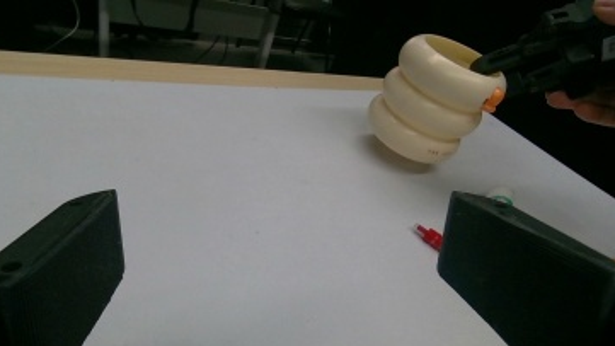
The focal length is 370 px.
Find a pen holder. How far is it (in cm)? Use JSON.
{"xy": [433, 99], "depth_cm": 36.6}
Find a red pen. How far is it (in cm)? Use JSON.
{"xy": [428, 234], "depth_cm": 31.8}
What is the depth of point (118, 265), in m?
0.09
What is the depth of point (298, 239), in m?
0.28
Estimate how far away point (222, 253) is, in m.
0.25
